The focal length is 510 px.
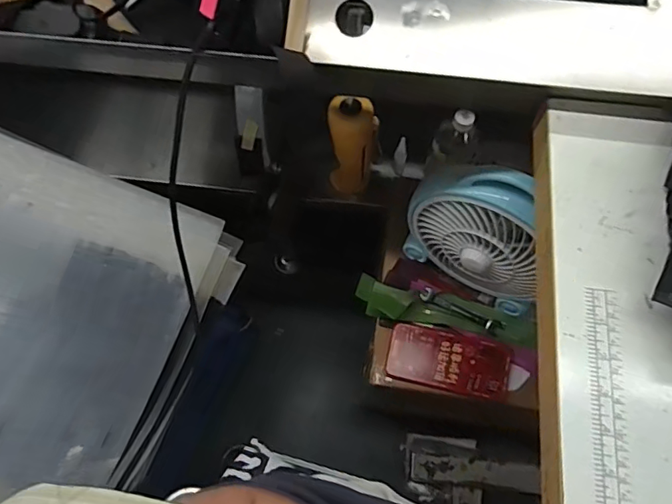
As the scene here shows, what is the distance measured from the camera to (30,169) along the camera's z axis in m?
0.678

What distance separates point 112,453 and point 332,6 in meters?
0.566

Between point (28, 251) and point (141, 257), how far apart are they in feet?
0.536

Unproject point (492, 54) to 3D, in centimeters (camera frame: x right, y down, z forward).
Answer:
(16.3, -20.5, 52.6)

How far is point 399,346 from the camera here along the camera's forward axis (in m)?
0.694

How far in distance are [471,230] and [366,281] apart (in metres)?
0.192

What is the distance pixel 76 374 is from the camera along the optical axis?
649mm

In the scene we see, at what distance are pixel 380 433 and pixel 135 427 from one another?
582 mm

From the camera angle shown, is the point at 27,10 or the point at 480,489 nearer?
the point at 27,10

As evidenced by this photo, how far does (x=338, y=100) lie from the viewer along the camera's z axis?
0.745 metres

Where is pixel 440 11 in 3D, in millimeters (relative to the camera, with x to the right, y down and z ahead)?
(107, -245, 515)

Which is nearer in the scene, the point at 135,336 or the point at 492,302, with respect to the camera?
the point at 135,336

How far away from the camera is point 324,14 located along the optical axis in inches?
20.74

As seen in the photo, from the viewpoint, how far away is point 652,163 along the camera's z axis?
0.394 metres

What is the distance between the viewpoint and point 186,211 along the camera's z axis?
618mm

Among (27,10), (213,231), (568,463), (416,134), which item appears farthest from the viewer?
(416,134)

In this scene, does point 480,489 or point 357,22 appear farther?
point 480,489

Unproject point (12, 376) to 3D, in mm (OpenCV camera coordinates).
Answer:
(-408, 158, 649)

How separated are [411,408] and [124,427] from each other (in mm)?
625

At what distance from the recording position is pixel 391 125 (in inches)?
33.65

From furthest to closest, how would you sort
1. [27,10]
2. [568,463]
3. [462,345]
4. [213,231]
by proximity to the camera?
[462,345], [213,231], [27,10], [568,463]

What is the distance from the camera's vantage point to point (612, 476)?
12.70 inches

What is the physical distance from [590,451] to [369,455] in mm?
791
